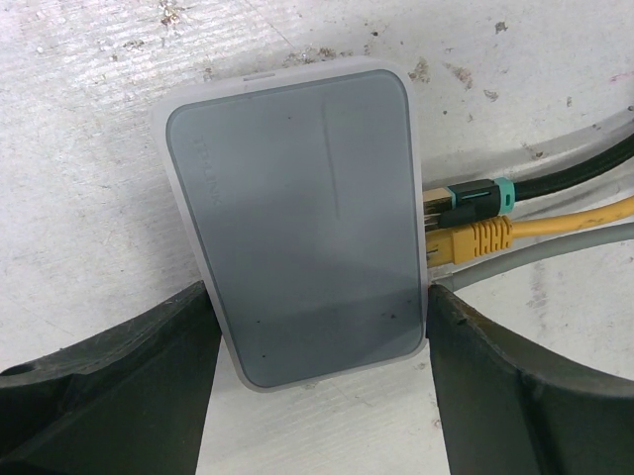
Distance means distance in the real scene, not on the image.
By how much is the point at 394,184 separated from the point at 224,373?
105mm

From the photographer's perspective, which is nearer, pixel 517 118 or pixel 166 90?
pixel 166 90

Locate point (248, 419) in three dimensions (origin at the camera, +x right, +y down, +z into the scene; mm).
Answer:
(-29, 77, 182)

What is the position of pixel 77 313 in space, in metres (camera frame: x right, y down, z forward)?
(-0.085, 0.027, 0.155)

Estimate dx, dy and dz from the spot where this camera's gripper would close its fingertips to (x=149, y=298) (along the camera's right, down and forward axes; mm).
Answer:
(-63, 3, 8)

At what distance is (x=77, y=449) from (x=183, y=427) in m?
0.05

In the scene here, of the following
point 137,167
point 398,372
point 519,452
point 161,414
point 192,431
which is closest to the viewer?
point 519,452

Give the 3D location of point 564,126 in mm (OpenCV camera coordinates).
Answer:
(96, -43, 162)

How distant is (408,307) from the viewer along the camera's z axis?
143 millimetres

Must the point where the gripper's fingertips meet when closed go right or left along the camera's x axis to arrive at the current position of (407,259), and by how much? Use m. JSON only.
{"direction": "right", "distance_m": 0.027}

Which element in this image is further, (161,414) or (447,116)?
(447,116)

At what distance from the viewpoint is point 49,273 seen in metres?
0.15

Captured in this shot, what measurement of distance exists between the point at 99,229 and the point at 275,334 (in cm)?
6.9

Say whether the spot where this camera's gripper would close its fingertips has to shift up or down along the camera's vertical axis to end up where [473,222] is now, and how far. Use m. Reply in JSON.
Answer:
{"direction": "up", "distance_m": 0.024}

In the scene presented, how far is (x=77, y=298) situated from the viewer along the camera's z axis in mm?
153

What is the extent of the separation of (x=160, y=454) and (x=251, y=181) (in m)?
0.07

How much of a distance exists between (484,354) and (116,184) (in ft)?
0.40

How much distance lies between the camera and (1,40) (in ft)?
0.41

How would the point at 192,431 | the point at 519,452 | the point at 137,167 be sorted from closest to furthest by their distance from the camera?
1. the point at 519,452
2. the point at 192,431
3. the point at 137,167

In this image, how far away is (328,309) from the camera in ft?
0.45

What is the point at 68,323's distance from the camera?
15.6 cm

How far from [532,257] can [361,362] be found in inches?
3.28

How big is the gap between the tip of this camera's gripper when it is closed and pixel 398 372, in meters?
0.07

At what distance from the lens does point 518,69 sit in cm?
15.2

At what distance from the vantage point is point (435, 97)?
150 millimetres

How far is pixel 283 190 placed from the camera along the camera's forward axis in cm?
11.9

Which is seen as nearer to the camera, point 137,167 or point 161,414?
point 161,414
